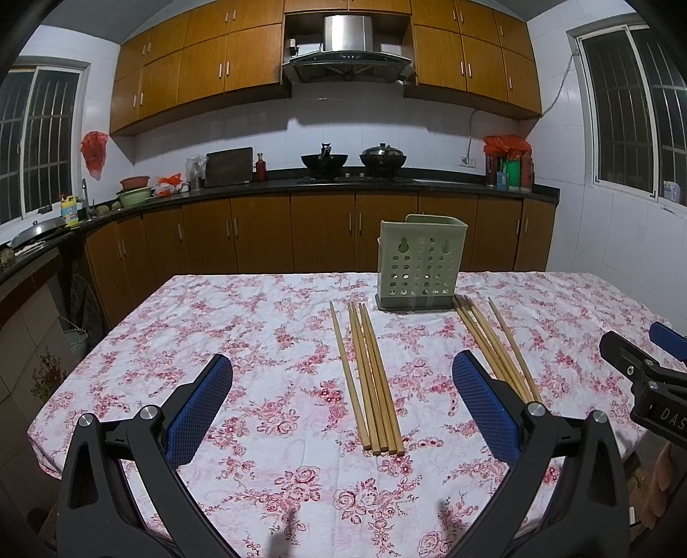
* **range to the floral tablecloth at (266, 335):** 35.3 cm.
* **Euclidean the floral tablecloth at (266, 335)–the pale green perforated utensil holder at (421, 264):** 24.8 cm.
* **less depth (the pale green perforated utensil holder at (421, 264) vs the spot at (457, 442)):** The spot at (457, 442).
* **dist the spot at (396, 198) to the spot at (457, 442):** 144.9 cm.
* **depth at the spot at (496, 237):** 157.0 cm.
